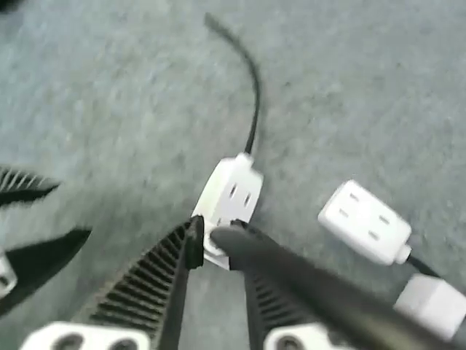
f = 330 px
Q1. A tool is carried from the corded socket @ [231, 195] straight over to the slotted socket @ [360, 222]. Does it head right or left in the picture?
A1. right

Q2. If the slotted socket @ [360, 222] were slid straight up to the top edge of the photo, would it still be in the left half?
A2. no

